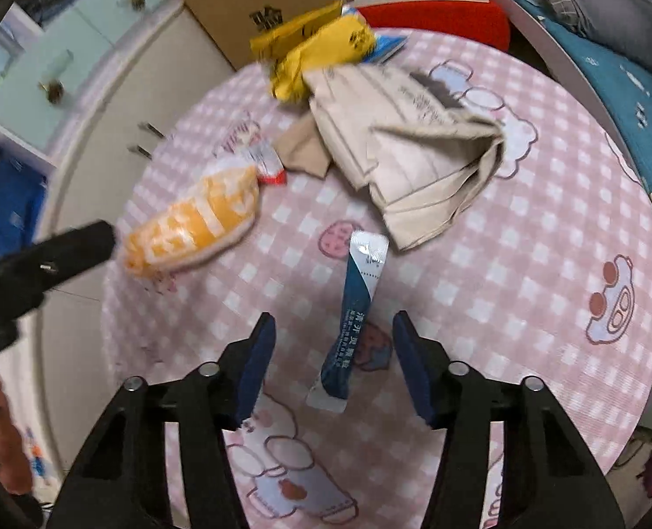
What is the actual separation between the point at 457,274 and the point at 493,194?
5.9 centimetres

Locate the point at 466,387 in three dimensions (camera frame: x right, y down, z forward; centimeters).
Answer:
(4.0, 3.7, 6.6)

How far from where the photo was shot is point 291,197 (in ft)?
0.620

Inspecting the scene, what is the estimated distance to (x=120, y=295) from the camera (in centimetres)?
23.7

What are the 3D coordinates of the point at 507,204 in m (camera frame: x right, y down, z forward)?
(0.115, -0.037, 0.140)

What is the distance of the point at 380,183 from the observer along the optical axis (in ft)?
0.446

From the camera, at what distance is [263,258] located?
18.5cm

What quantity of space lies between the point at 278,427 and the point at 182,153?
27.9cm

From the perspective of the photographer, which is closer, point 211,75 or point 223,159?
point 223,159

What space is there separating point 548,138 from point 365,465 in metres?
0.262

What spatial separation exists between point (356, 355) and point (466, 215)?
0.108 meters

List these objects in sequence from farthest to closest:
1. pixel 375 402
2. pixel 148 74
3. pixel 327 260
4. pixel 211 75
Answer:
1. pixel 211 75
2. pixel 148 74
3. pixel 327 260
4. pixel 375 402

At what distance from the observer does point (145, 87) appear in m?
0.459

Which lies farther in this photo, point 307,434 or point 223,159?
point 223,159

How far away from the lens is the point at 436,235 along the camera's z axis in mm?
152

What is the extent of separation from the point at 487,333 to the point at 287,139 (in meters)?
0.184

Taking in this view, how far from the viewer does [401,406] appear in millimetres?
136

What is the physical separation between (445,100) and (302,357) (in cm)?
20.2

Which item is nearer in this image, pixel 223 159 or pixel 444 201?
pixel 444 201

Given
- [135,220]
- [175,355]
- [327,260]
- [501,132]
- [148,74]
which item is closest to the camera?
[501,132]

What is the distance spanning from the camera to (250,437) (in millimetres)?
158

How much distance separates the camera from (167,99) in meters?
0.543

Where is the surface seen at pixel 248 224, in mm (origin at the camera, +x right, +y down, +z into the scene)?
(-54, -27, 181)
